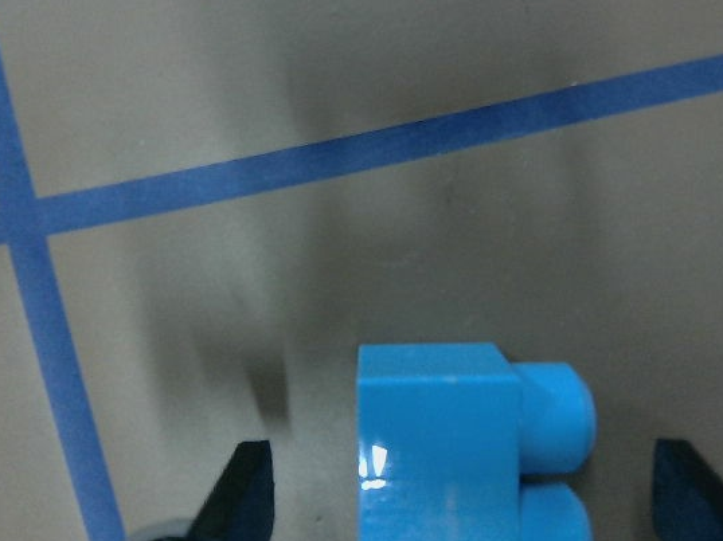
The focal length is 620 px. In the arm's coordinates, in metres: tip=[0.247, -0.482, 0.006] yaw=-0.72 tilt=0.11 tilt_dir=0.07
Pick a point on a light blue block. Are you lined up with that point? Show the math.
Light blue block: at (442, 440)
Spot straight below the gripper: (467, 451)
Offset right in the picture: about -0.008 m
Offset up in the picture: about 0.011 m
Picture right, in the arm's axes = (cos(yaw), sin(yaw)) = (cos(-0.72), sin(-0.72)) = (0.752, -0.659)
Picture up, in the arm's axes = (-sin(yaw), cos(yaw)) = (0.659, 0.752)
Move = offset right * picture right + offset up * picture up = -0.008 * (0.752, -0.659) + 0.011 * (0.659, 0.752) = (0.001, 0.014) m
Target = tip + move = (0.247, -0.482) + (0.001, 0.014) = (0.248, -0.468) m
Distance to move = sqrt(0.001^2 + 0.014^2) = 0.014 m
Lined up (within 0.02 m)? 0.014 < 0.02, so yes
